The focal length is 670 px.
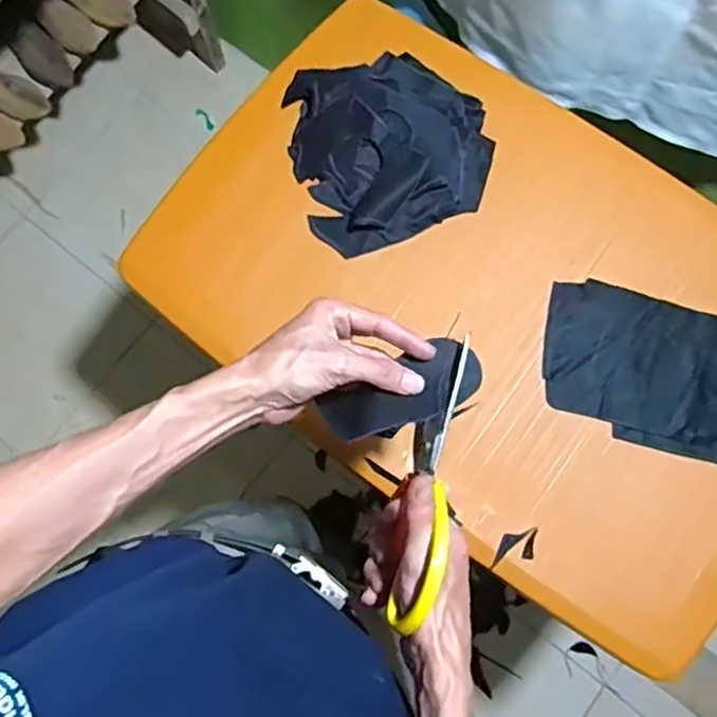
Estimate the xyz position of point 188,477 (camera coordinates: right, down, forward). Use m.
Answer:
(-0.362, 0.254, 1.432)

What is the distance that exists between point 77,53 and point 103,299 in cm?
51.7

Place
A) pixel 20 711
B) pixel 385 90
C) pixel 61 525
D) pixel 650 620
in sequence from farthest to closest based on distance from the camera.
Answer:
pixel 385 90 > pixel 650 620 > pixel 61 525 > pixel 20 711

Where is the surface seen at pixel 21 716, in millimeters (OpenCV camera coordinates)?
(-110, 117, 219)

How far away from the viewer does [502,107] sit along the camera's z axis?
31.84 inches

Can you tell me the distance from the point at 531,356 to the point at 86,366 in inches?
44.99

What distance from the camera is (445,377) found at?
1.661ft

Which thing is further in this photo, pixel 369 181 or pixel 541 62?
pixel 541 62

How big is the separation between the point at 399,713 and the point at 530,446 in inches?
13.16

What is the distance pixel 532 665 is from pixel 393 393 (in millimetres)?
1096

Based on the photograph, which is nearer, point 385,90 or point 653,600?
point 653,600

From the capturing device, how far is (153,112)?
1637mm

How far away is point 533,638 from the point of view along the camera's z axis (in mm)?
1368

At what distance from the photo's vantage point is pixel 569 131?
0.802 metres

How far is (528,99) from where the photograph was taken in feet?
2.718

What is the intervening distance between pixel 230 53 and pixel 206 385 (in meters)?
1.408

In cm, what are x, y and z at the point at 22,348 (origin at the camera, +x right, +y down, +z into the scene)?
(-76.3, -2.3, 152.7)

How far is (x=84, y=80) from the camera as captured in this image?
5.335 ft

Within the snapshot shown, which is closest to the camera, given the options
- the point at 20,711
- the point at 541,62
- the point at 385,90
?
the point at 20,711

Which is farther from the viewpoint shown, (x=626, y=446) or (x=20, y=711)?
(x=626, y=446)

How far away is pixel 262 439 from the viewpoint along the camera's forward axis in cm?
145.4

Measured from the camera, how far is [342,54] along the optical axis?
0.809 metres

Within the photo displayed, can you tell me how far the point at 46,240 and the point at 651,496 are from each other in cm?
134.8
